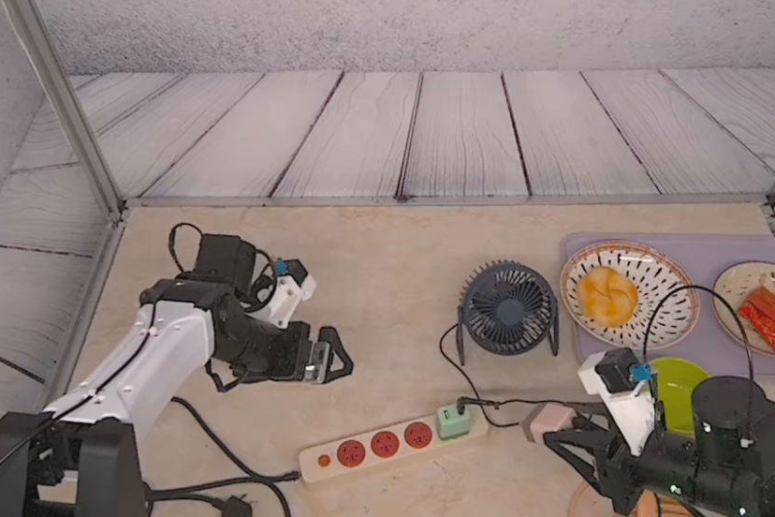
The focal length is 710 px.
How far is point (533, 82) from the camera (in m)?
1.089
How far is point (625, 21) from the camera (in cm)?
101.3
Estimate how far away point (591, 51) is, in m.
1.047
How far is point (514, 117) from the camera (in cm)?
114.6
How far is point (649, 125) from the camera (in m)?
1.151
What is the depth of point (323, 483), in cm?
89.7
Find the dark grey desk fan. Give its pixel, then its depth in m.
(516, 288), 0.970 m
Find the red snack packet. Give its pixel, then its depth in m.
(763, 313), 1.045 m
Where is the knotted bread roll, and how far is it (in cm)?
(607, 297), 104.9 cm
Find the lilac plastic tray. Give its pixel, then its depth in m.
(709, 257), 1.120 m
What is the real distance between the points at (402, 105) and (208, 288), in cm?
55.4
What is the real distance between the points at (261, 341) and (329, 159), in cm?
50.4
